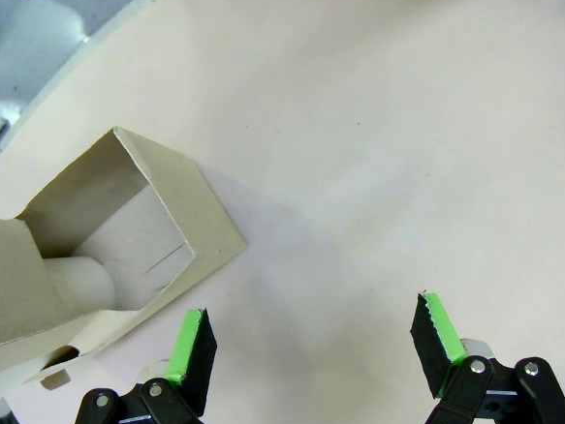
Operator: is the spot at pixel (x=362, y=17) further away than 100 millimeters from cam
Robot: yes
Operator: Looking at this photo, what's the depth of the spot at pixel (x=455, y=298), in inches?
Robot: 8.4 inches
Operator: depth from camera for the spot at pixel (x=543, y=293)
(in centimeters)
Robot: 20.2 centimeters
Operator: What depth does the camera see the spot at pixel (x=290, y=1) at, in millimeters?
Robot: 250 millimeters
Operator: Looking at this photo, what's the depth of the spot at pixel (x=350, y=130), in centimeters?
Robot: 23.5 centimeters
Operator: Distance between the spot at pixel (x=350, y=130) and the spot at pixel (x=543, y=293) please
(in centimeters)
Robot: 18.7 centimeters
